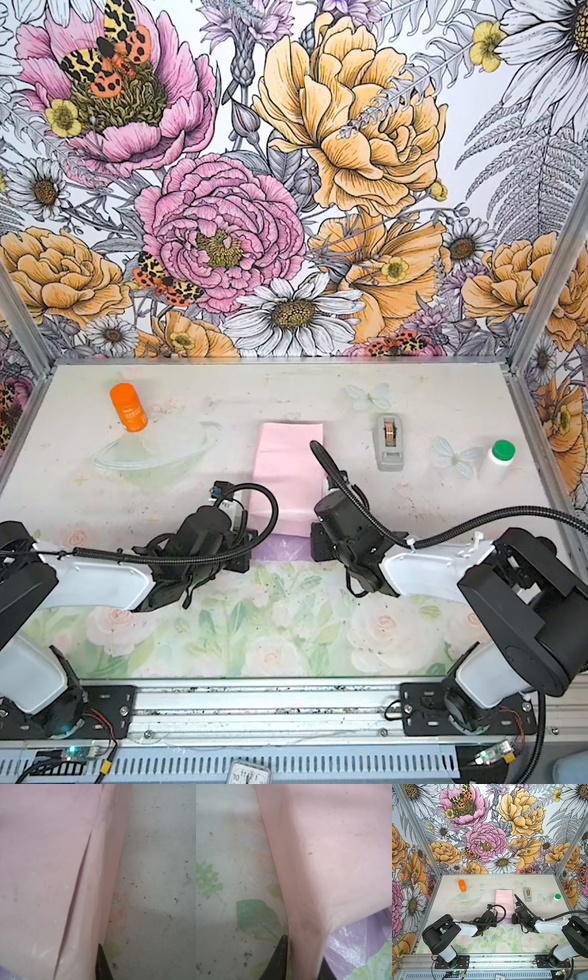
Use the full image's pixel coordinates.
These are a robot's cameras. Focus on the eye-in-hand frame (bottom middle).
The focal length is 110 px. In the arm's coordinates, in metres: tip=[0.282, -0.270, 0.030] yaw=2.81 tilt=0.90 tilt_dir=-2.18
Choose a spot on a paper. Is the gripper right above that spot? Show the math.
Paper: pixel (340, 852)
Going straight down, the gripper lands at: (295, 941)
Offset right in the picture ≈ 0.000 m
Offset up in the picture ≈ 0.043 m
Picture right, in the arm's axes = (cos(yaw), sin(yaw)) = (cos(2.81), sin(2.81)) = (-0.946, 0.326)
Picture up, in the arm's axes = (-sin(yaw), cos(yaw)) = (-0.326, -0.946)
Move = offset right * picture right + offset up * picture up = 0.000 * (-0.946, 0.326) + 0.043 * (-0.326, -0.946) = (-0.014, -0.041) m
Target = tip + move = (0.282, -0.270) + (-0.014, -0.041) = (0.268, -0.311) m
Length of the move = sqrt((-0.014)^2 + (-0.041)^2) = 0.043 m
Lined up (within 0.02 m)? 0.043 >= 0.02, so no
